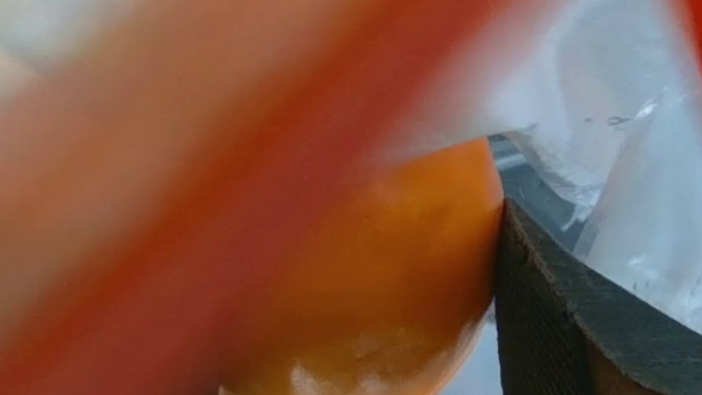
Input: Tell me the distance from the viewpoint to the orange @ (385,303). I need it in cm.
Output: Looks like 12.5 cm.
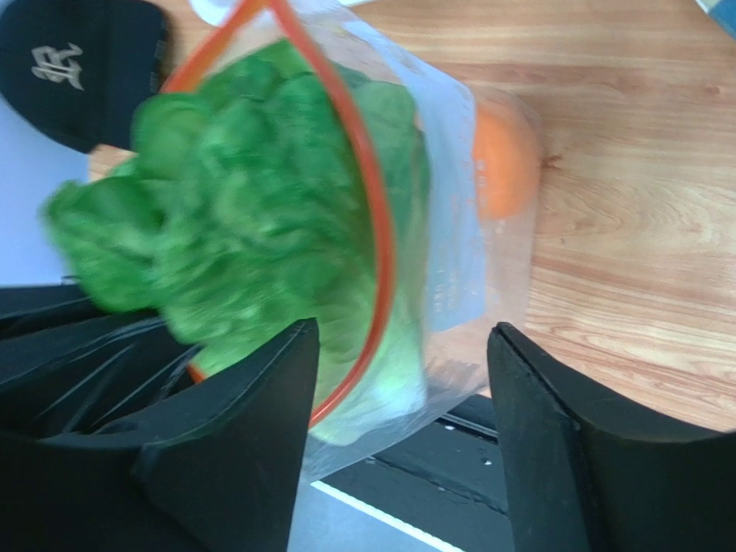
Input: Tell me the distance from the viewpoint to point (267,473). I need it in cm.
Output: Looks like 9.9 cm.
